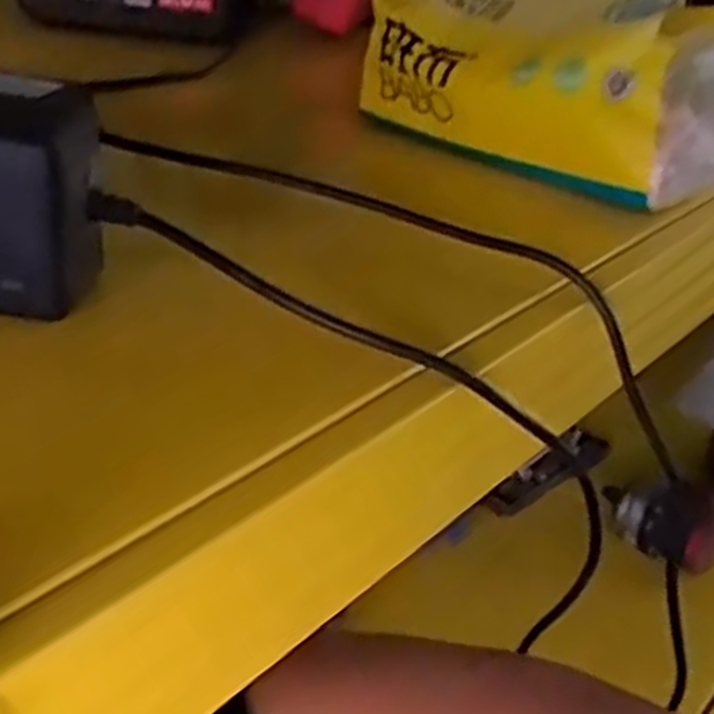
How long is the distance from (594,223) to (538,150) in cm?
3.3

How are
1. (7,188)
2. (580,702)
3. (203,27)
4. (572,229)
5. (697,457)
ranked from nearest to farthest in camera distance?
(7,188), (580,702), (572,229), (203,27), (697,457)

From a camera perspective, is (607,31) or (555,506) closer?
(607,31)

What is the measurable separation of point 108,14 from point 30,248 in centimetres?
33.8

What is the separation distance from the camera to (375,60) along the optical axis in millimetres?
406

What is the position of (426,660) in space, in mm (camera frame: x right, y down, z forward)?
(22, 96, 325)

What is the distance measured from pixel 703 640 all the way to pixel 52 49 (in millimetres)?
979

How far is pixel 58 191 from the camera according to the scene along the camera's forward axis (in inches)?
9.12

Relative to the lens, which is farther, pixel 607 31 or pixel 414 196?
pixel 414 196

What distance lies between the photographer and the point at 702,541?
112.4cm

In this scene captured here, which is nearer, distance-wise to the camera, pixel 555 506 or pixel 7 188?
pixel 7 188

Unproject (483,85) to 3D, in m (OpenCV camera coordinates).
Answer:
(0.046, -0.098, 0.371)

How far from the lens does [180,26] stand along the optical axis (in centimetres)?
53.0

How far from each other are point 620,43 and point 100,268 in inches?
7.42

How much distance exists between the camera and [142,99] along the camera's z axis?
503mm

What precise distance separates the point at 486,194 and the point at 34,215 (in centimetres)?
20.7

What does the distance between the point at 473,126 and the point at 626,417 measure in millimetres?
920

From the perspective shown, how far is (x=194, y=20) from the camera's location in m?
0.525

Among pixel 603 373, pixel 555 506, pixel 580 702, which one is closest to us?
pixel 603 373

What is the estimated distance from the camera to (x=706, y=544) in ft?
3.682

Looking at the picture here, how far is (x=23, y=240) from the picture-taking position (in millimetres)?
236

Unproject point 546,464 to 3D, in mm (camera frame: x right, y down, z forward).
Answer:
(227, 128, 1233)

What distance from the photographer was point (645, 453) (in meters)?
1.267
